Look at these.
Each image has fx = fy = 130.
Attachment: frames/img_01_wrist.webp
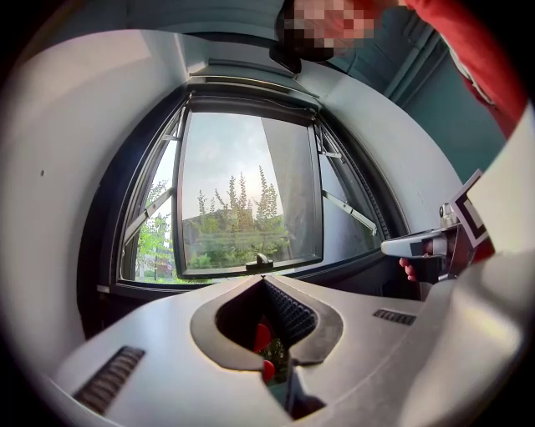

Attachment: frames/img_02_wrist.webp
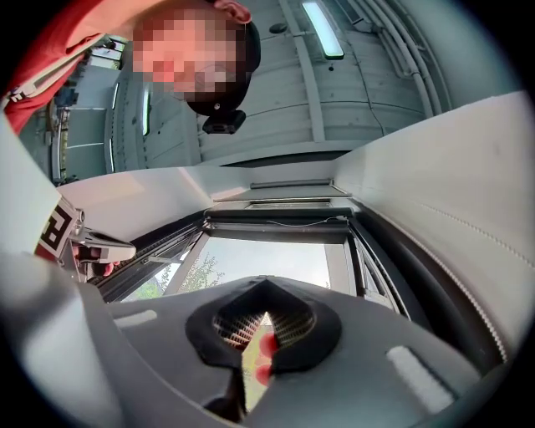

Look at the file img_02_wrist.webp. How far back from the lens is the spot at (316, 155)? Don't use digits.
one hundred eleven centimetres
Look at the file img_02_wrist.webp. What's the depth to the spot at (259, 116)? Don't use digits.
one hundred thirty-three centimetres
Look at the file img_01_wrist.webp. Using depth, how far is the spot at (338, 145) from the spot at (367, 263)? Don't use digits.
forty-eight centimetres
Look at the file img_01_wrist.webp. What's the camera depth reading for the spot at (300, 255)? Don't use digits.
sixty-two centimetres
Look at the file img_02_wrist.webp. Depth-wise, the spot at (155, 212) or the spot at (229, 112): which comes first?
the spot at (229, 112)
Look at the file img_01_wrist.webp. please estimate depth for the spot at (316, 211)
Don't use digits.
sixty-two centimetres
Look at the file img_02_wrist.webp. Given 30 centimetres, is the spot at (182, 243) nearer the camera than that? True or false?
false
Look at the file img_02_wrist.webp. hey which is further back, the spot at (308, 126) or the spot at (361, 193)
the spot at (308, 126)
